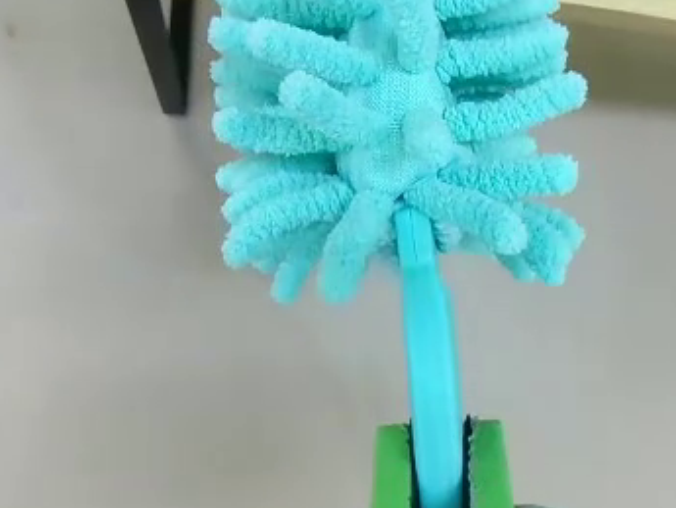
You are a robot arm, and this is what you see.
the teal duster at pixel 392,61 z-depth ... 11.4cm.
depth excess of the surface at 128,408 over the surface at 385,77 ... 22.9cm.
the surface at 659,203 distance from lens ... 39.3cm.
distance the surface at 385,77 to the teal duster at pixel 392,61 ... 0.3cm.
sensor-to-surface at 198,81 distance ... 35.3cm.
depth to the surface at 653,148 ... 39.3cm.
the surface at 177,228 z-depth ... 35.0cm.
